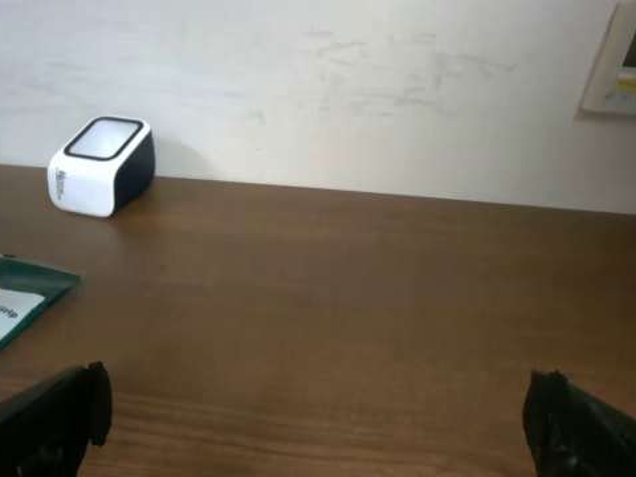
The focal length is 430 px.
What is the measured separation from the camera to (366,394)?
1.018 feet

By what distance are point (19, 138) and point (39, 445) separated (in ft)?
2.235

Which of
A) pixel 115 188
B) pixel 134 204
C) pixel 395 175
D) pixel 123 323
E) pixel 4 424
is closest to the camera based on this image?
pixel 4 424

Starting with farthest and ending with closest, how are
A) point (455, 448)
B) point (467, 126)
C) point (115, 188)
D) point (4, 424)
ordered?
point (467, 126) → point (115, 188) → point (455, 448) → point (4, 424)

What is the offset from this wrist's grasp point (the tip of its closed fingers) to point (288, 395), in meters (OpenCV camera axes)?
(-0.018, 0.076, 0.208)

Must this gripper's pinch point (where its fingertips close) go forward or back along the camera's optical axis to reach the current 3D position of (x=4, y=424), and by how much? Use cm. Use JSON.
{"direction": "back", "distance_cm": 2.8}

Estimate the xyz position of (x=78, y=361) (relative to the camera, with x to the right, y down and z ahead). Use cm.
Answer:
(-17.8, 9.1, 31.4)

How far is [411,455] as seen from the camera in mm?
272

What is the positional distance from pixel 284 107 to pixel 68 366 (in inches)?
15.95

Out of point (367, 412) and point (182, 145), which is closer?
point (367, 412)

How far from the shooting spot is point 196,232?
496mm

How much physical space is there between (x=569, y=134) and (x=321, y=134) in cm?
33.3

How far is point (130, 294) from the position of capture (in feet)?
1.269

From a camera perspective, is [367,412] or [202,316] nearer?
[367,412]

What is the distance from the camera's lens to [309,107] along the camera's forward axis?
1.892 ft

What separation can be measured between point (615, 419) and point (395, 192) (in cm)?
57.4

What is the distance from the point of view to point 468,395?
317 millimetres

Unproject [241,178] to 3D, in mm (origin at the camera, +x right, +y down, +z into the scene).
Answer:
(-112, -88, 629)

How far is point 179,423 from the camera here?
276 millimetres

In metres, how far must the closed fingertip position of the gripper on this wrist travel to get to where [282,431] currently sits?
0.206

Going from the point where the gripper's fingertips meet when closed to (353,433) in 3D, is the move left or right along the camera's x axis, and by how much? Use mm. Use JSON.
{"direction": "right", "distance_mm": 26}

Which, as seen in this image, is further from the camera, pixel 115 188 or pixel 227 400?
pixel 115 188

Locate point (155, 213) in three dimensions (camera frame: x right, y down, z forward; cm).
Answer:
(-20.2, -3.0, 52.8)

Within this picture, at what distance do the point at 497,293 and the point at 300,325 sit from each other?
208 millimetres

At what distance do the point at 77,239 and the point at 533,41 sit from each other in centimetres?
58.3

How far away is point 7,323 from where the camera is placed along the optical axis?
1.061ft

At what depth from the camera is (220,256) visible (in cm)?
45.4
